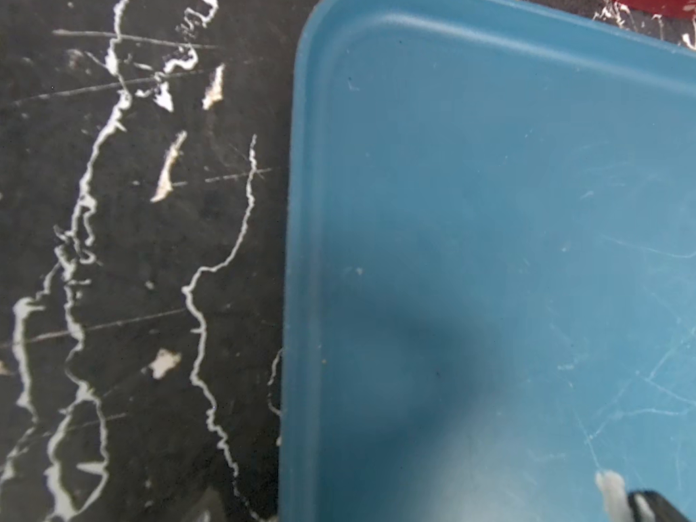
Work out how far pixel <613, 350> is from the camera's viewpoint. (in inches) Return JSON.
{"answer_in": 5.5}
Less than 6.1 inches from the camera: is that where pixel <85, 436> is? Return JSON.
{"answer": true}
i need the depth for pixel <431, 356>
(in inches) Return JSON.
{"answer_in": 5.0}
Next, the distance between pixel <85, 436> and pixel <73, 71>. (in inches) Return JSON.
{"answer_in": 3.2}
